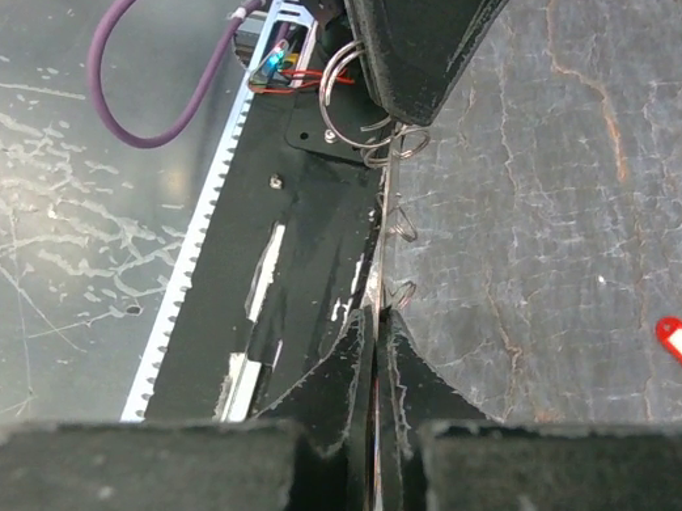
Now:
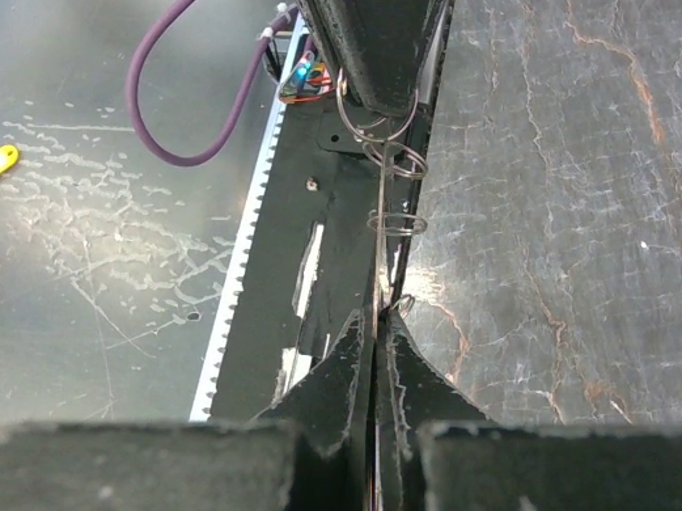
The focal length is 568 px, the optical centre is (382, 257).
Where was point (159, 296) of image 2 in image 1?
[95, 285]
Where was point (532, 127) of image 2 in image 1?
[504, 150]
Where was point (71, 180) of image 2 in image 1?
[0, 144]
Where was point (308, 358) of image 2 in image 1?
[257, 365]
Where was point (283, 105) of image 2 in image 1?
[250, 93]
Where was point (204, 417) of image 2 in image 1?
[137, 420]
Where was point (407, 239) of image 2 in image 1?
[371, 249]
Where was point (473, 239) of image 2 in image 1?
[437, 256]
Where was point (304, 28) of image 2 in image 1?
[280, 14]
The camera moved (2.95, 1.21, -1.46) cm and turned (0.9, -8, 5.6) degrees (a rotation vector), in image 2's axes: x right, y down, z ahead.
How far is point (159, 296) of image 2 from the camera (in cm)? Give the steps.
In image 1: (95, 285)
Lens distortion: small
With the camera's turn undone = (95, 285) rotated by (-0.9, 8, -5.6) degrees = (192, 315)
Shift in x = 192 − 159 = 33 px
Pixels from centre = 192 − 382 = -190 px
Depth = (focal length × move right − pixels from centre × move ahead) / shift = (568 × 2.95 − (-190) × (-1.46)) / 33 = (1675.6 − 277.4) / 33 = 1398.2 / 33 = 42.4 cm
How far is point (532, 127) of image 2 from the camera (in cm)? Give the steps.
In image 1: (504, 150)
Lens distortion: small
With the camera's turn undone = (504, 150) rotated by (-0.9, 8, -5.6) degrees = (578, 139)
Shift in x = 578 − 532 = 46 px
Pixels from centre = 578 − 382 = 196 px
Depth = (focal length × move right − pixels from centre × move ahead) / shift = (568 × 2.95 − 196 × (-1.46)) / 46 = (1675.6 − (-286.16)) / 46 = 1961.76 / 46 = 42.6 cm
